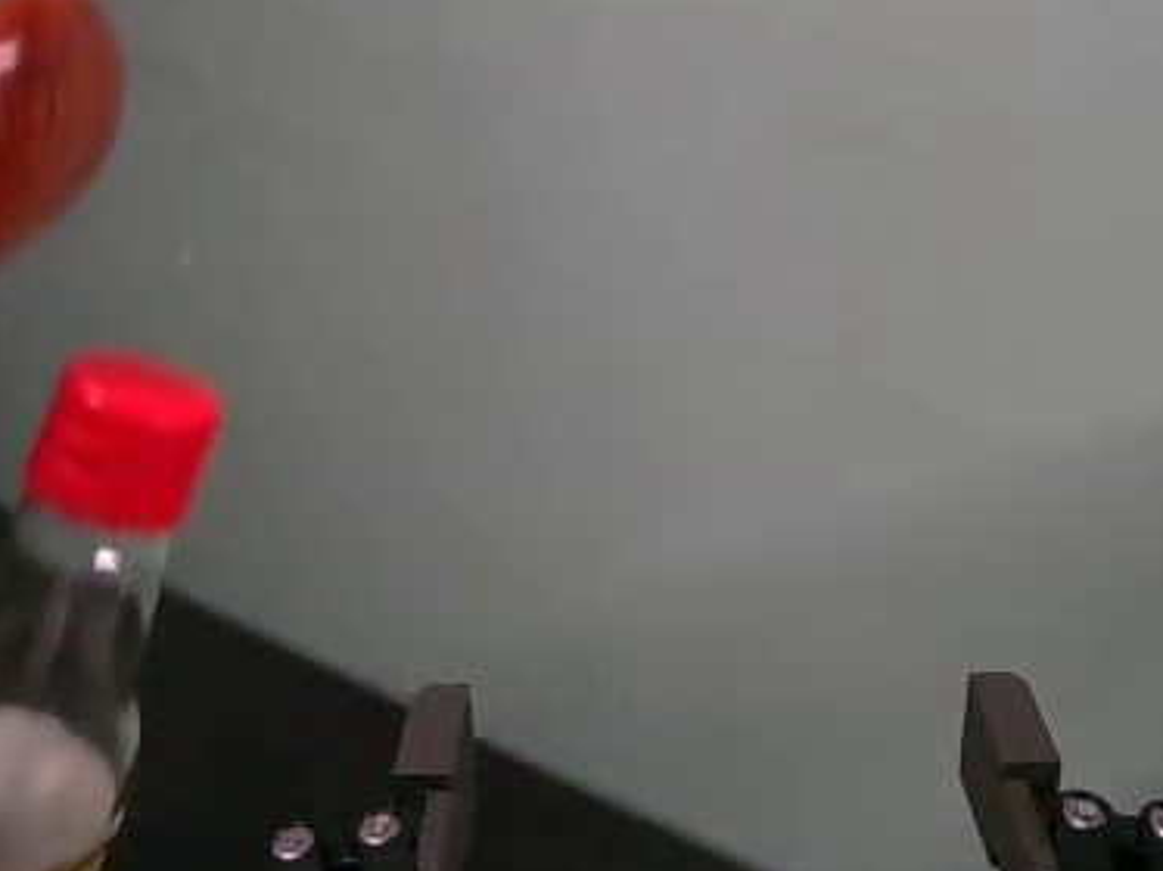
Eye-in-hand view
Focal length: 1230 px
**Question:** How wide is the red cap, for grasping purposes? Tell me briefly.
**Answer:** The span of the red cap from edge to edge is 2.8cm.

**Question:** depth of the red cap
Tell me briefly.
**Answer:** The camera is separated from the red cap by 20.8cm.

